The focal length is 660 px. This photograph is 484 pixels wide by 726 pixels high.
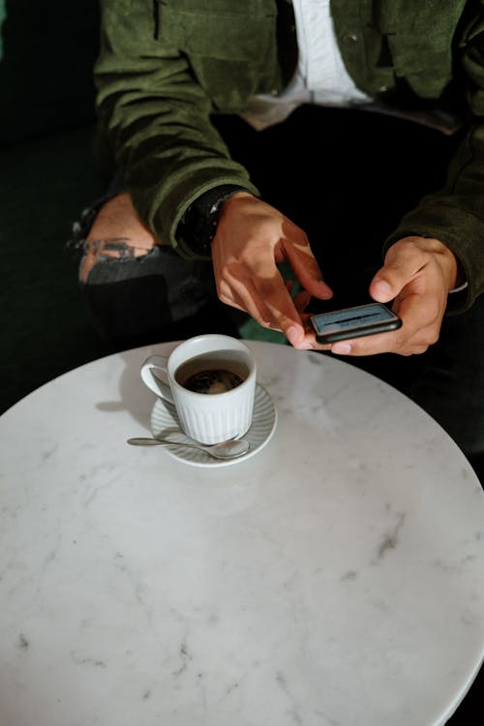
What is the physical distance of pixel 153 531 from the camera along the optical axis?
0.68 metres

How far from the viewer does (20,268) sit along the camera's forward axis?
155 cm

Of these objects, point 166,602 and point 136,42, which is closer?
point 166,602

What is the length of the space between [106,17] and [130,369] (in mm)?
583

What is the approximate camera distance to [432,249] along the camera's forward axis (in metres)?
0.79

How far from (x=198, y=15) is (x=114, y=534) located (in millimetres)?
804

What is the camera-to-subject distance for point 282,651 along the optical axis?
577mm

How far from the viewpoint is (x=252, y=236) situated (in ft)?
2.79

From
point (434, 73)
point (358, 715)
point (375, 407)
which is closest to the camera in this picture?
point (358, 715)

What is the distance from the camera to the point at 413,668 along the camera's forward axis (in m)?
0.56

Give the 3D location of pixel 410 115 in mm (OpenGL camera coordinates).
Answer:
(288, 421, -1118)

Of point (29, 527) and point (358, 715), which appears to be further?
point (29, 527)

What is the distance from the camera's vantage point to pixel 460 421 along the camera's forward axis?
977 mm

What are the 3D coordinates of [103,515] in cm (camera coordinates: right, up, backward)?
(-15, -16, -70)

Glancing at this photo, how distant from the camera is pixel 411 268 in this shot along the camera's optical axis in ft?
2.43

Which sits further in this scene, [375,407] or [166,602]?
[375,407]

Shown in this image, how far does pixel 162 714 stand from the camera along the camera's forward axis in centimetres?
55

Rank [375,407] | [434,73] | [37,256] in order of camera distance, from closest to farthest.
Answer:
[375,407]
[434,73]
[37,256]

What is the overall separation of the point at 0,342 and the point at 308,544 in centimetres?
98

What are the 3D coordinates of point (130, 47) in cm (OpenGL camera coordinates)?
(-18, 50, -105)

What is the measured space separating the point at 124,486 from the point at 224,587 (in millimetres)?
167

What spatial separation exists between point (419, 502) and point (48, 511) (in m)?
0.39

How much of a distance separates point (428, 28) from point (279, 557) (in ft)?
2.55
